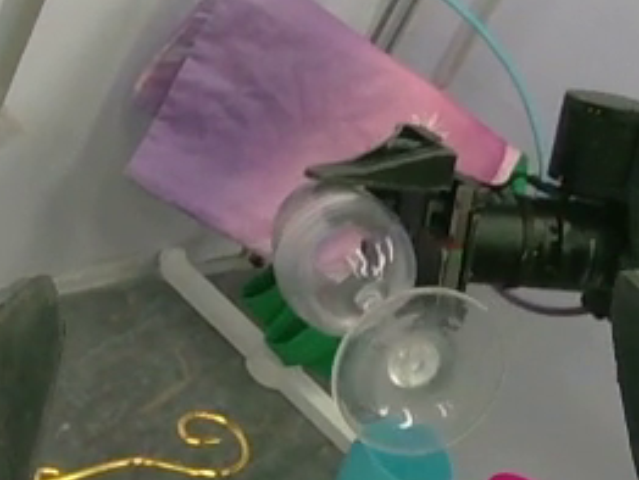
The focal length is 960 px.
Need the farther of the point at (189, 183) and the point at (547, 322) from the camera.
The point at (547, 322)
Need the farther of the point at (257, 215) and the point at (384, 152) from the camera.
The point at (257, 215)
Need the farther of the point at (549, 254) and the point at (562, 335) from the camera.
The point at (562, 335)
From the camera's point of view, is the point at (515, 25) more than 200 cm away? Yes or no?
No
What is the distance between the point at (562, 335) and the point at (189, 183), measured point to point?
Roughly 41.4 cm
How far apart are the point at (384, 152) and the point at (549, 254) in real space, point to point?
Roughly 11.3 cm
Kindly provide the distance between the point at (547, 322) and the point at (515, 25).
Roughly 31.0 cm
